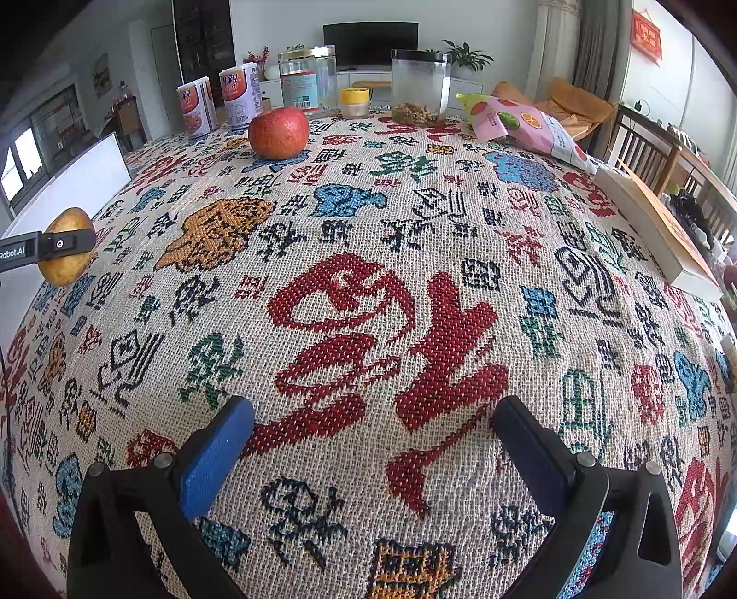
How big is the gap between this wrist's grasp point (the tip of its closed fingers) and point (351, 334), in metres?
0.030

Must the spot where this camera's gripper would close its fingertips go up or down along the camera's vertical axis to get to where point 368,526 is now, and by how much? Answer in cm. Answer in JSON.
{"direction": "down", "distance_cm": 3.9}

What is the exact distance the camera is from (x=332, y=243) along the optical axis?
165mm

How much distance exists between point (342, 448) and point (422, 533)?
0.045m

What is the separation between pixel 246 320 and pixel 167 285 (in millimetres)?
77

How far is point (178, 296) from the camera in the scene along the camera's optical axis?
146 mm

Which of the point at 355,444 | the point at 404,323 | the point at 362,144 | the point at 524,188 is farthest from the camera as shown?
the point at 362,144

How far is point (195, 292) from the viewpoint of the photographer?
14.8cm

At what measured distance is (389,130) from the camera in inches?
12.14

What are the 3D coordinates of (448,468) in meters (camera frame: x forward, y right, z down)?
(0.094, 0.028, 0.057)

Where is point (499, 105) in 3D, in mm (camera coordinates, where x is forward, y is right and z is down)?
(269, 165, -277)

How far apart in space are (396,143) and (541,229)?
19.0cm

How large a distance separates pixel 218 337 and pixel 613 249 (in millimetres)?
298

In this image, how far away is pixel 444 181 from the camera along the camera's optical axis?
21.6 cm

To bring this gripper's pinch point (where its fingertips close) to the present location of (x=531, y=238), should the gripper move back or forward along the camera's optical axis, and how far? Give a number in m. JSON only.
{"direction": "forward", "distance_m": 0.029}

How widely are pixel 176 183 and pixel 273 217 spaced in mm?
201

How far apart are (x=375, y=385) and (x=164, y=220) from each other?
241 millimetres

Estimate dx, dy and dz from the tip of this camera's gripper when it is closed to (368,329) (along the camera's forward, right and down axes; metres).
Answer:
(0.002, -0.003, -0.031)

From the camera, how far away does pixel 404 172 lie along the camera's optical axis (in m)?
0.226

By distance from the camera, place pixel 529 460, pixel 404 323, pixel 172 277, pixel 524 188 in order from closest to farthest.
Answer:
1. pixel 529 460
2. pixel 404 323
3. pixel 172 277
4. pixel 524 188

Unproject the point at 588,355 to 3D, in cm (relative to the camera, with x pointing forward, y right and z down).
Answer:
(11.9, 11.5, 2.1)

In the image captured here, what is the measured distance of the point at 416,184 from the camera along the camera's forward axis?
21.2cm

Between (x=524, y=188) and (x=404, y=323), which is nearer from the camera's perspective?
(x=404, y=323)

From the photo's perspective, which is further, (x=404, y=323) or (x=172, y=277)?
(x=172, y=277)

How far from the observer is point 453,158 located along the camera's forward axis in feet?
0.824

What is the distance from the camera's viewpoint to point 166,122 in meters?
2.408

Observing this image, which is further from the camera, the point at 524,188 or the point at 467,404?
the point at 524,188
